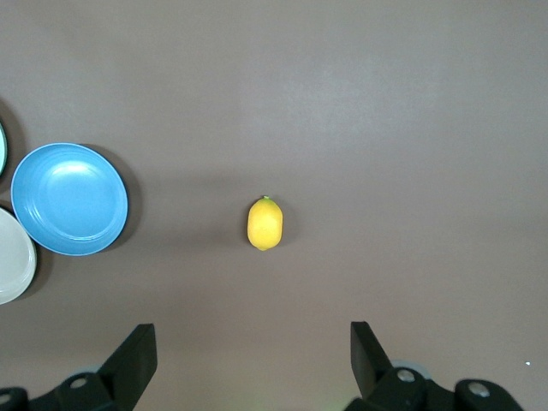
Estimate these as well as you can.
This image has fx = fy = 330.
The Euclidean distance from the gripper fingertips to the lemon @ [265, 220] is 38.0 cm.
